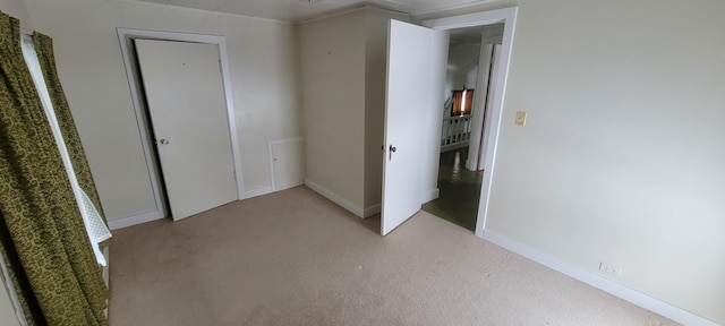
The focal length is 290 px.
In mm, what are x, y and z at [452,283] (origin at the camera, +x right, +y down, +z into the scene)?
(673, 902, 2186)

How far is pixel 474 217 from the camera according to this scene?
125 inches

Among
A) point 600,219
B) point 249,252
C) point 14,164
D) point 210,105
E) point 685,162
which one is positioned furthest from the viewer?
point 210,105

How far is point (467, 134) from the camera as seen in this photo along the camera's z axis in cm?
632

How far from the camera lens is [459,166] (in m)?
4.90

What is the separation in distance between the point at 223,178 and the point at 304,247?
4.75 ft

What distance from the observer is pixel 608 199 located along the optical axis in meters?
2.02

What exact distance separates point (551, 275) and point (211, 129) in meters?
3.47

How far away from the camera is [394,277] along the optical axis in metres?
2.24

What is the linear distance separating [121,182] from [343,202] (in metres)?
2.21

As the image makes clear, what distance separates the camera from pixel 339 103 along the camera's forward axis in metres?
3.17

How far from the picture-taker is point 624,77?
184 centimetres

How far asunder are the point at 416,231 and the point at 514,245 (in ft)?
2.86

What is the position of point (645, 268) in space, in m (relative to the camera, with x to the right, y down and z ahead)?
(1.89, 0.71, 1.96)

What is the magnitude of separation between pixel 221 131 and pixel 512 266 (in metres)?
3.17

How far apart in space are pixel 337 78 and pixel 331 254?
1.79m

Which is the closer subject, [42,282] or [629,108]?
[42,282]

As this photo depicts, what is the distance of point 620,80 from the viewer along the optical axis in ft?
6.08

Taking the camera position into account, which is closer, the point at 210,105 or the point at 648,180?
the point at 648,180

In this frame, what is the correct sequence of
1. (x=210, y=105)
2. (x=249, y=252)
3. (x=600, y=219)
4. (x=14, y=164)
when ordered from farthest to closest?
(x=210, y=105)
(x=249, y=252)
(x=600, y=219)
(x=14, y=164)

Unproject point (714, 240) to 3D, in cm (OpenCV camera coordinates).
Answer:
(206, 46, 171)

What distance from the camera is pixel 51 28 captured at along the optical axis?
232cm

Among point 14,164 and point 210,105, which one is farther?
point 210,105
